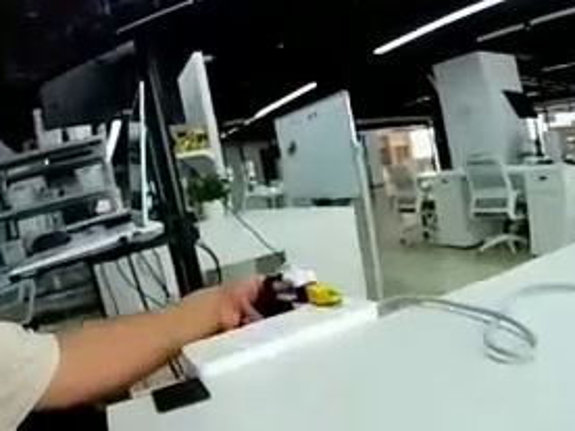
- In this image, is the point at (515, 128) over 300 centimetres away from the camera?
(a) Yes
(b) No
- a
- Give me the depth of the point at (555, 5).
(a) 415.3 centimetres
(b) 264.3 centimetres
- a
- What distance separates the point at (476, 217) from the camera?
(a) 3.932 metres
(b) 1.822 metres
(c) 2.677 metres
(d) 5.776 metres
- a
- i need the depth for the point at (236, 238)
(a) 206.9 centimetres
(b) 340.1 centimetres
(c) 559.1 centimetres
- a
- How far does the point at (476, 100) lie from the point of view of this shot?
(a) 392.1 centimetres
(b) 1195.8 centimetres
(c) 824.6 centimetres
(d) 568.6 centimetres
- d
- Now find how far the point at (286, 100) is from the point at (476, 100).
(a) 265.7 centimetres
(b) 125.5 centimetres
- a
